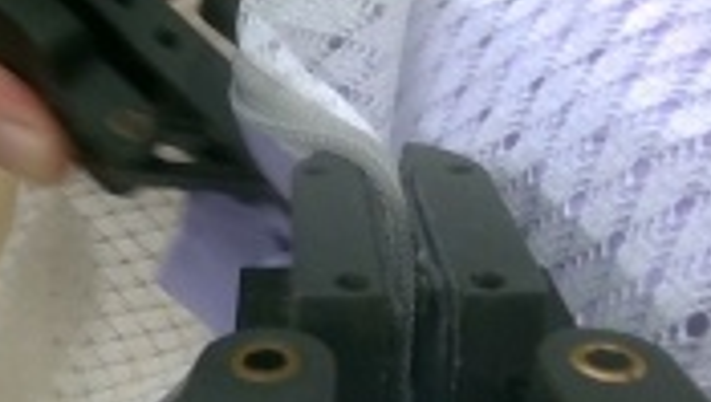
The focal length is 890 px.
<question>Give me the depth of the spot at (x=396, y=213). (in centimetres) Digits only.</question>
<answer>9.8</answer>
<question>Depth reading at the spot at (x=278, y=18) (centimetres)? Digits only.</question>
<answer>13.7</answer>
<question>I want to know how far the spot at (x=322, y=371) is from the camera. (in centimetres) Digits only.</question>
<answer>6.9</answer>
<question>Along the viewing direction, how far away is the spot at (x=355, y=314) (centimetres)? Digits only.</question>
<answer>7.7</answer>
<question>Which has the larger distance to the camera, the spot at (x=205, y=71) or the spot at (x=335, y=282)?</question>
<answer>spot at (x=205, y=71)</answer>
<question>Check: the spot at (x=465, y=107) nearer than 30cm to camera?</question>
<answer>Yes</answer>
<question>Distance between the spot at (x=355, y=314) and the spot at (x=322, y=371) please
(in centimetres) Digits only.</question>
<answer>0.9</answer>
